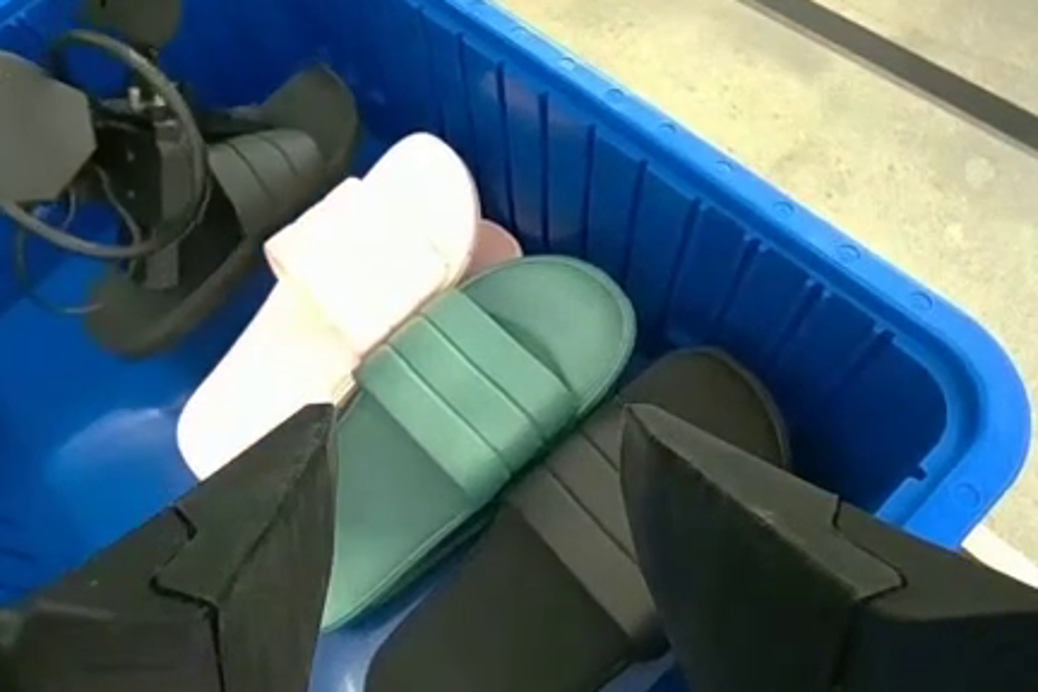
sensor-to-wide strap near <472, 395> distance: 389 mm.
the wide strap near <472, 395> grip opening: 94 mm.
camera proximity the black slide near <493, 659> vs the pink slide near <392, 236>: The black slide.
